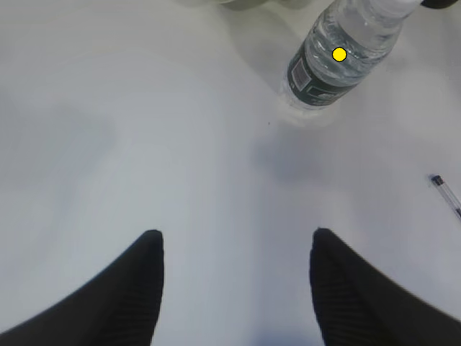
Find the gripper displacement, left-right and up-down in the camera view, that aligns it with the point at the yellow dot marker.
right by 7.7 cm and up by 5.2 cm
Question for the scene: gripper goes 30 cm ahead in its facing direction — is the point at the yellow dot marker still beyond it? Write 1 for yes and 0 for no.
0
